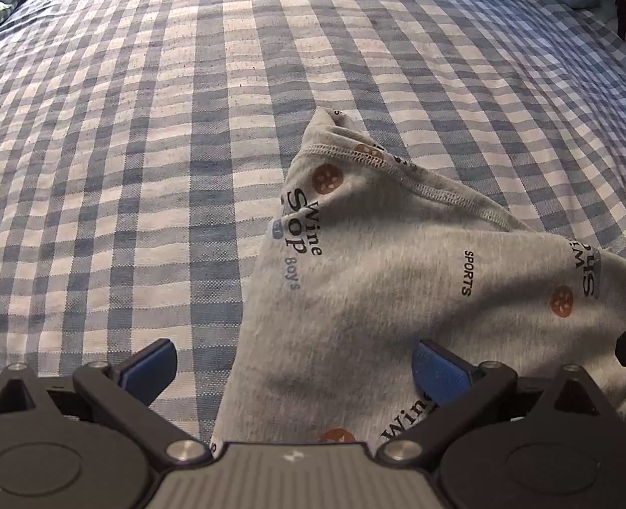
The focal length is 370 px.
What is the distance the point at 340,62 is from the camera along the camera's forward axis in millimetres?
297

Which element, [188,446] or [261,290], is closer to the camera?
[188,446]

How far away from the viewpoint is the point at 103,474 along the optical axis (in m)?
0.047

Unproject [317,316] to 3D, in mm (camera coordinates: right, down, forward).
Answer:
(2, 26, 155)

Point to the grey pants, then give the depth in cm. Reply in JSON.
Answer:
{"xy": [391, 297], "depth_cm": 15.5}

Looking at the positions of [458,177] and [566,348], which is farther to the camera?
[458,177]

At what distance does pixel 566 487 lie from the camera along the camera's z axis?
42mm

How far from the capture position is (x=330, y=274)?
0.543ft

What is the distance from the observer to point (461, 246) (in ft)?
0.544

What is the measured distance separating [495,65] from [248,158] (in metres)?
0.304

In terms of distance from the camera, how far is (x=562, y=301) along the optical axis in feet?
0.527

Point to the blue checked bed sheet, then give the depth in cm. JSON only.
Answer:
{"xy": [116, 132], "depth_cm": 23.8}

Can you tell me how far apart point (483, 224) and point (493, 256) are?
0.034 m

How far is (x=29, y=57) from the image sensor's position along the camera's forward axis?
291mm

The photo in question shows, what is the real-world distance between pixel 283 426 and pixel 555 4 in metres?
0.900

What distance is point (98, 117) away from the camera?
24.5cm

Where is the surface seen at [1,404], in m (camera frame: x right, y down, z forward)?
(-0.077, 0.038, 0.062)

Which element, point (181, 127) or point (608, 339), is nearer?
point (608, 339)

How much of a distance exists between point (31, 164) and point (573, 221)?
431mm
